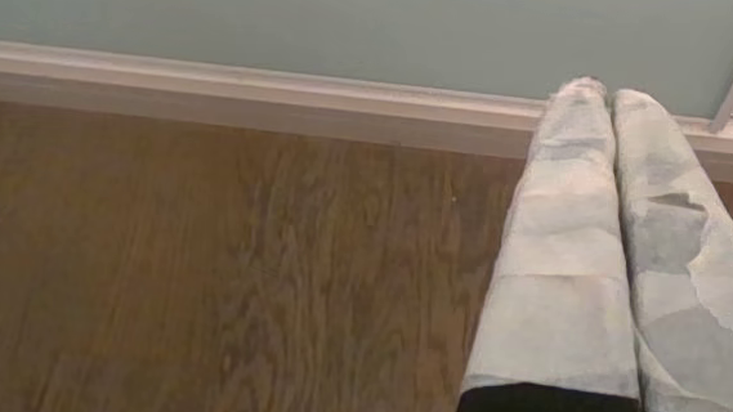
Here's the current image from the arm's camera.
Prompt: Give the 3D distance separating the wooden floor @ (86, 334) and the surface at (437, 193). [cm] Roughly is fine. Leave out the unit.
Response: 31

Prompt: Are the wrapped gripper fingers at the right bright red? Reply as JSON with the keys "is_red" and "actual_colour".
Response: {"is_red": false, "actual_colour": "whitish grey"}

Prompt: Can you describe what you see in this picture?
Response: My two gripper fingers, wrapped in worn whitish material, reach over a brown wood-grain floor toward a pale baseboard and a grey-green wall.

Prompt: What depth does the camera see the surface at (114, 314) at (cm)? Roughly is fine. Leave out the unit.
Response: 74

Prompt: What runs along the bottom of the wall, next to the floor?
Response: A pale baseboard

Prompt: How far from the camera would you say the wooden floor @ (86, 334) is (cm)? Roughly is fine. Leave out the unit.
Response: 74

